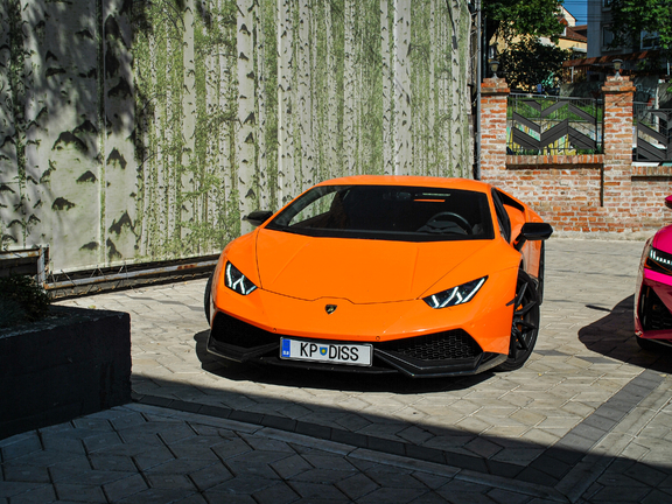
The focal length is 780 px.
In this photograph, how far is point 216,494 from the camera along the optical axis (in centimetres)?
323

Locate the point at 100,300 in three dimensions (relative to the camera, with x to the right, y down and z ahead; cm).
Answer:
(-235, 48, 780)

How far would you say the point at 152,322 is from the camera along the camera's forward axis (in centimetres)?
697

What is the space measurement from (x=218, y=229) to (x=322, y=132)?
8.78ft

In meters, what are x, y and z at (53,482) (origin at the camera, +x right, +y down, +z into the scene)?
(-1.20, 0.97, 3.31)

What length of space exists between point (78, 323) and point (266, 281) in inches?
51.6

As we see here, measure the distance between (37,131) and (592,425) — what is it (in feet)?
17.6

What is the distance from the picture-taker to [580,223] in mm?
16392

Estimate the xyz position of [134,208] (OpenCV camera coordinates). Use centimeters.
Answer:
(-211, -46, 820)

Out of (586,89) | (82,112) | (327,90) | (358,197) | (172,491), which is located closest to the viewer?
(172,491)

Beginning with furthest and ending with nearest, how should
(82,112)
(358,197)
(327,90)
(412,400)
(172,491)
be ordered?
(327,90)
(82,112)
(358,197)
(412,400)
(172,491)

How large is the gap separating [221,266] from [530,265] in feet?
10.7

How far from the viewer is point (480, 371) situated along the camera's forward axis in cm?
469

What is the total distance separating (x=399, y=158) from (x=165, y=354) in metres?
8.60

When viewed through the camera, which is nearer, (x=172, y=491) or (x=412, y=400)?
(x=172, y=491)

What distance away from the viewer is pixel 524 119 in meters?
17.1

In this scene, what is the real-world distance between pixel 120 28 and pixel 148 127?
1.04 meters

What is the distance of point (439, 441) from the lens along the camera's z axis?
13.2 ft

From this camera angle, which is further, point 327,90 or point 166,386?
point 327,90

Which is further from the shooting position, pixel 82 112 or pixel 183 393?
pixel 82 112

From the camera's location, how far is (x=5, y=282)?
4.13m

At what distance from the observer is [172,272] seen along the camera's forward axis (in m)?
9.05

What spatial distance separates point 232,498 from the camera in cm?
319
